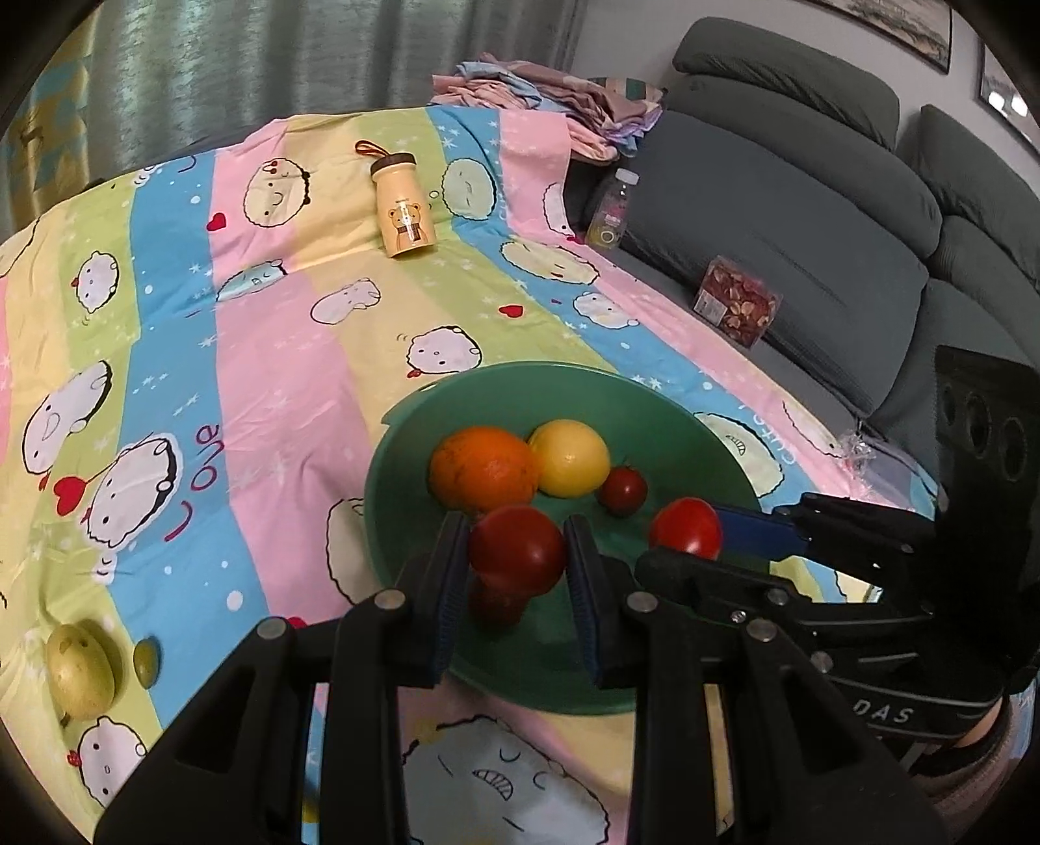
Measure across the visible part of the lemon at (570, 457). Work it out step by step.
Physical span ≈ 5.2 cm
Edge pixels: (561, 419), (580, 496)
Span in the image = √((580 - 561)² + (496 - 419)²) = 79 px
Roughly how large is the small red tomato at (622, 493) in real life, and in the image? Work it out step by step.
Physical span ≈ 3.5 cm
Edge pixels: (610, 513), (637, 470)
Span in the image = √((637 - 610)² + (513 - 470)²) = 51 px
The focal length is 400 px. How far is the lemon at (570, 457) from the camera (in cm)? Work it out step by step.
Distance = focal length · physical span / span in the image = 400 · 5.2 / 79 = 26.3 cm
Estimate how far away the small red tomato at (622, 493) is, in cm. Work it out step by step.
Distance = focal length · physical span / span in the image = 400 · 3.5 / 51 = 27.5 cm
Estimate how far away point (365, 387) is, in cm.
30.1
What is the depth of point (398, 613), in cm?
7.2
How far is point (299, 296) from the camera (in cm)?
38.0
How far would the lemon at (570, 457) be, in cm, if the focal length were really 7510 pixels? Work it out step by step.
Distance = focal length · physical span / span in the image = 7510 · 5.2 / 79 = 494.3 cm
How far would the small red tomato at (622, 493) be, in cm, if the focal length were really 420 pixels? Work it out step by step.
Distance = focal length · physical span / span in the image = 420 · 3.5 / 51 = 28.8 cm
